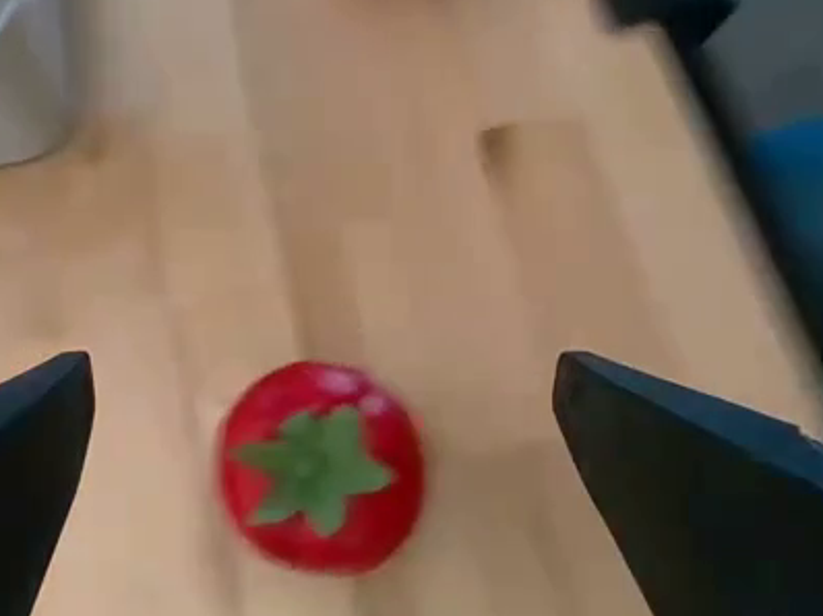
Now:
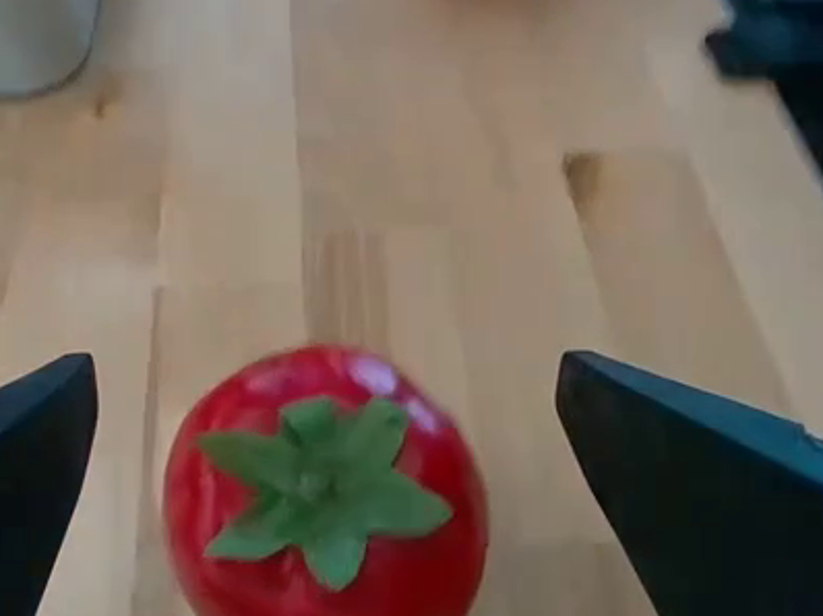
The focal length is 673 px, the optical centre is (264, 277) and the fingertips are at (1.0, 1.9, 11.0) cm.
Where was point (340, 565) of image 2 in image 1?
[331, 519]
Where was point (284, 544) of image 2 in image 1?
[294, 511]
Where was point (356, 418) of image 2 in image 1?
[330, 421]
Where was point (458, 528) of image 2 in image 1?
[403, 483]
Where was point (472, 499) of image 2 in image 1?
[416, 461]
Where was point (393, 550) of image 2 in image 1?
[363, 502]
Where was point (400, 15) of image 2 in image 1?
[327, 17]
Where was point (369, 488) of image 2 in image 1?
[343, 467]
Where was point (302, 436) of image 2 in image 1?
[297, 438]
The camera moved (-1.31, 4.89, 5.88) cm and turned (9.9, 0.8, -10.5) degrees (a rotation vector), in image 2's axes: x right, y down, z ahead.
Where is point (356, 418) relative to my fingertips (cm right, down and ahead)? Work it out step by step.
Same point in image 1: (330, 421)
Lens distortion: small
With the camera's turn undone = (330, 421) rotated by (-9.9, -0.8, 10.5) degrees = (284, 557)
Parallax in y = 557 − 418 = 139 px
Pixels from centre = 557 − 277 = 280 px
Depth = (focal length × move down − pixels from centre × move ahead) ÷ parallax = (673 × 4.89 − 280 × 5.88) ÷ 139 = (3290.97 − 1646.4) ÷ 139 = 1644.57 ÷ 139 = 11.8 cm
Right of the camera = (x − centre x) × depth ÷ focal length = (356 − 264) × 11.8 ÷ 673 = 1.6 cm
Down from the camera = (y − centre y) × depth ÷ focal length = (418 − 277) × 11.8 ÷ 673 = 2.5 cm
Offset = (right, down, depth) − fingertips = (1.6, 2.5, 11.8) − (1.0, 1.9, 11.0) = (0.6, 0.6, 0.8) cm
Between the fingers? maybe
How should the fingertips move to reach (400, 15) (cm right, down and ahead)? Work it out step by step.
Same point in image 1: (327, 17)
Lens distortion: small
With the camera's turn undone = (327, 17) rotated by (-9.9, -0.8, 10.5) degrees = (349, 157)
Parallax in y = 157 − 15 = 142 px
Pixels from centre = 157 − 277 = -120 px
Depth = (focal length × move down − pixels from centre × move ahead) ÷ parallax = (673 × 4.89 − (-120) × 5.88) ÷ 142 = (3290.97 − (-705.6)) ÷ 142 = 3996.57 ÷ 142 = 28.1 cm
Right of the camera = (x − centre x) × depth ÷ focal length = (400 − 264) × 28.1 ÷ 673 = 5.7 cm
Down from the camera = (y − centre y) × depth ÷ focal length = (15 − 277) × 28.1 ÷ 673 = -10.9 cm
Offset = (right, down, depth) − fingertips = (5.7, -10.9, 28.1) − (1.0, 1.9, 11.0) = (4.7, -12.8, 17.1) cm
Between the fingers? no
